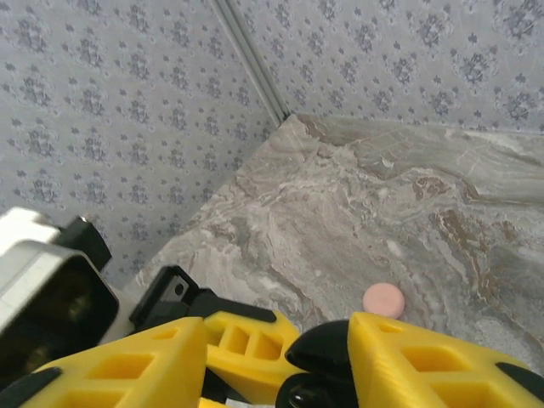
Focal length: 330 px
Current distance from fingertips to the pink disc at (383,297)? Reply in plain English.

Distance from the claw tips to the pink disc at (383,297) is estimated at 34.7 centimeters.

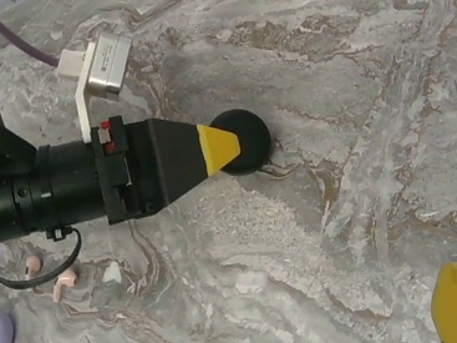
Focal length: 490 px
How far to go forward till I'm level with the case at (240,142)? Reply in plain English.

Projected onto the approach axis, the distance from the fingertips to the case at (240,142) comes to 24.3 centimeters.

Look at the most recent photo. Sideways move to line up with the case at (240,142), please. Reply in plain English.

In the left-right direction, the case at (240,142) is displaced from the claw by 3.7 centimeters to the right.

